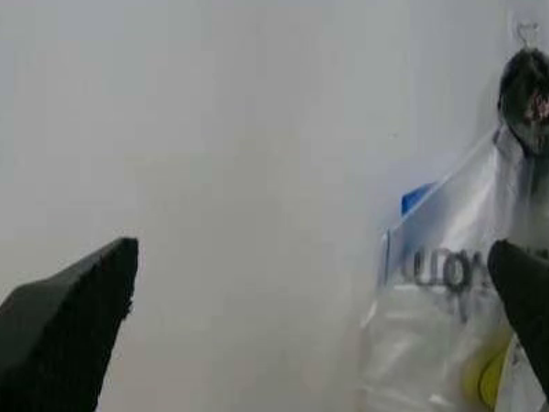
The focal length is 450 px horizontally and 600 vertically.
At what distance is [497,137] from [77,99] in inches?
17.99

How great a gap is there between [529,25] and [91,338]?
0.52 meters

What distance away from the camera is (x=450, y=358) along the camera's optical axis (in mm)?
451

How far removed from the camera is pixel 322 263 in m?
0.52

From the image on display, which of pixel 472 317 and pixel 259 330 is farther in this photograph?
pixel 259 330

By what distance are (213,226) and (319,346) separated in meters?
0.16

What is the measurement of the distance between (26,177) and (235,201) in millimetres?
248

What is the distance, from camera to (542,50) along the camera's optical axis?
48.6 centimetres

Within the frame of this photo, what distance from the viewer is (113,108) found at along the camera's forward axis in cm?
51.5

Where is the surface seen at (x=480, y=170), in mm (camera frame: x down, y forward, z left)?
(-27, 462, -212)

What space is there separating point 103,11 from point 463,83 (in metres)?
0.40

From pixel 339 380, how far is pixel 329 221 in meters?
0.14

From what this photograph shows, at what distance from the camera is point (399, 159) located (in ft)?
1.65

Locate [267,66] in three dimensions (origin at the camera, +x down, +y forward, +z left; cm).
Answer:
(-11.3, 50.4, 0.8)

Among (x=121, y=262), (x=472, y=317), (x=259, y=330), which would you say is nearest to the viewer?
(x=121, y=262)

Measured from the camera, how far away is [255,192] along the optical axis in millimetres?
513

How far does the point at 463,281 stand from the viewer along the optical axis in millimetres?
455

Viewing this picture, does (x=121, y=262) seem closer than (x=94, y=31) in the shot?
Yes

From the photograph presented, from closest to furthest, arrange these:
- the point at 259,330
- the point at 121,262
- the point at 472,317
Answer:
the point at 121,262 < the point at 472,317 < the point at 259,330

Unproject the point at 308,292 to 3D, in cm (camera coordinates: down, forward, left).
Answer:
(7.7, 51.8, -4.0)

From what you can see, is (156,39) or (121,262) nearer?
(121,262)

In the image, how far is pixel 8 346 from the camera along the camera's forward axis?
79mm

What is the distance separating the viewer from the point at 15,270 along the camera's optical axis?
534 millimetres
